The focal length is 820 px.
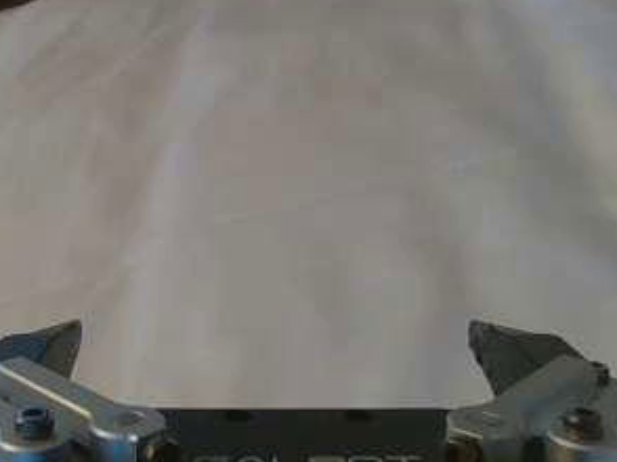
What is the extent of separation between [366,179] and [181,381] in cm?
17.5

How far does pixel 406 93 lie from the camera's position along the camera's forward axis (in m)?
0.590

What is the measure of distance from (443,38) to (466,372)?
36.0cm

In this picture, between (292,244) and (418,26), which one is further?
(418,26)

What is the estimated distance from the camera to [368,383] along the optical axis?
386 millimetres

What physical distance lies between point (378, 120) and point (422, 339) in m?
0.211

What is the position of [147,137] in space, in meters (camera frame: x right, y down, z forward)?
(-0.131, -0.076, 0.659)

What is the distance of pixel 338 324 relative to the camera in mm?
420

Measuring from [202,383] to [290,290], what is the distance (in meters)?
0.071

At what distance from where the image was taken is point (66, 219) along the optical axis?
586 millimetres

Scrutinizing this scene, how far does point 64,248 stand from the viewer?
55.4 cm

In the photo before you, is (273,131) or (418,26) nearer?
(273,131)

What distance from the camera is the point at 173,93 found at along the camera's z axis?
0.720m

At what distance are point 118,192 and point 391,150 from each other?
0.205 metres

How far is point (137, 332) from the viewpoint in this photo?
457 mm

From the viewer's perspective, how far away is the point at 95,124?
70.7 centimetres

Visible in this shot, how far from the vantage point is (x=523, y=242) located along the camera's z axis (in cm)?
43.8

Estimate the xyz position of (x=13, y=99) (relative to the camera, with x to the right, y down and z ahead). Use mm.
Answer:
(-303, -134, 814)

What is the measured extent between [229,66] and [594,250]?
0.397 metres

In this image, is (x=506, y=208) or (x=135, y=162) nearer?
(x=506, y=208)

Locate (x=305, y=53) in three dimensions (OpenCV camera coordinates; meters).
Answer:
(-0.003, -0.153, 0.697)

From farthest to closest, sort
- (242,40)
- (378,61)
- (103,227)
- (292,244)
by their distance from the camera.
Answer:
1. (242,40)
2. (378,61)
3. (103,227)
4. (292,244)

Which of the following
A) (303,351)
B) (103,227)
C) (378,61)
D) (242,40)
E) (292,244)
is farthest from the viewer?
(242,40)
